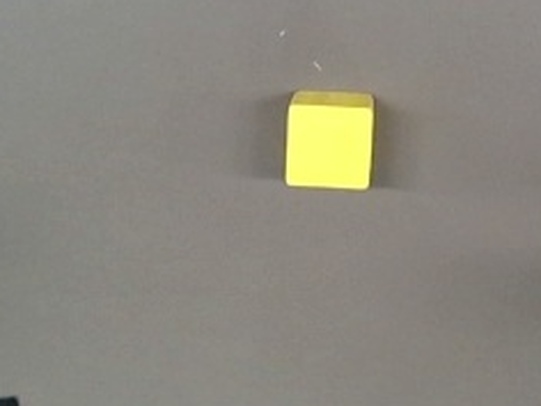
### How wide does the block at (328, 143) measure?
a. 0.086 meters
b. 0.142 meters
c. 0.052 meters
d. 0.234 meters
c

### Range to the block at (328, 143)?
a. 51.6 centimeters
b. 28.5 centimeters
a

